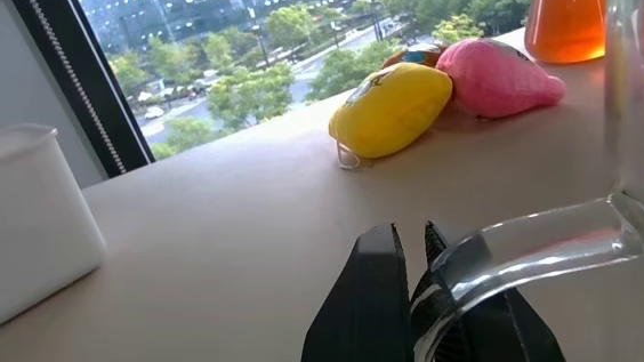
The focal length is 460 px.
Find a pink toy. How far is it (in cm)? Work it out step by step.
Pixel: (497, 78)
Opposite edges: (447, 48), (534, 109)
Span in pixels = √((534 - 447)² + (109 - 48)²) = 106 px
Physical span ≈ 8.4 cm
Depth = focal length · physical span / span in pixels = 460 · 8.4 / 106 = 36.5 cm
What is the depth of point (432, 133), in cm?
36.7
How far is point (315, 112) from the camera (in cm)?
49.4
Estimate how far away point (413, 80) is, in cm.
33.5
